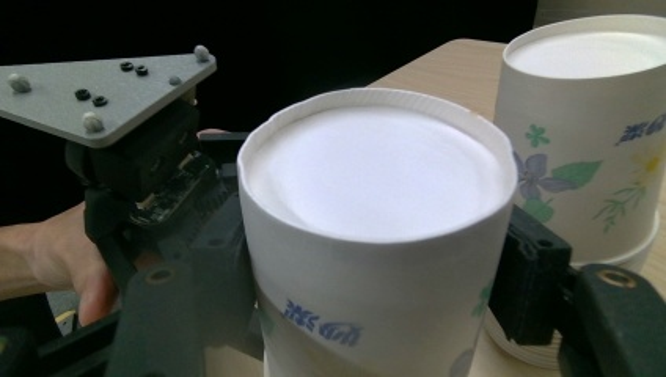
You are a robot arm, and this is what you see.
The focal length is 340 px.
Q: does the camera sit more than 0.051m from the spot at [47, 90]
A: Yep
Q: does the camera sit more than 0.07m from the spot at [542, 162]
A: Yep
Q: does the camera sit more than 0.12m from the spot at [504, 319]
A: Nope
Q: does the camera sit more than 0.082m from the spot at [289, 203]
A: Nope
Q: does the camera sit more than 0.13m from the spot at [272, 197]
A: Nope
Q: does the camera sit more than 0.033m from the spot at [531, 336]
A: Yep
